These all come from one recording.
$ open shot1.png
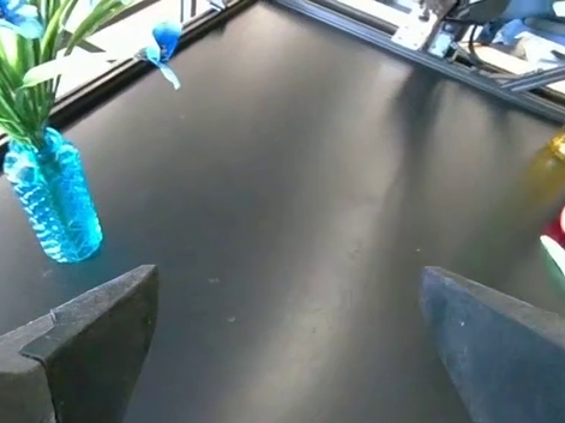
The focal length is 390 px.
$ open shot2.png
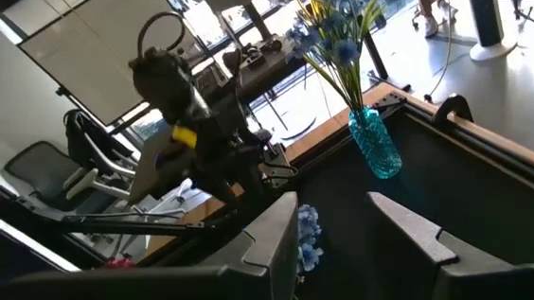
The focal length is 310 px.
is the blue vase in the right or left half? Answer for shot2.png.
Right.
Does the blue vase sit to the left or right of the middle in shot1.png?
Left.
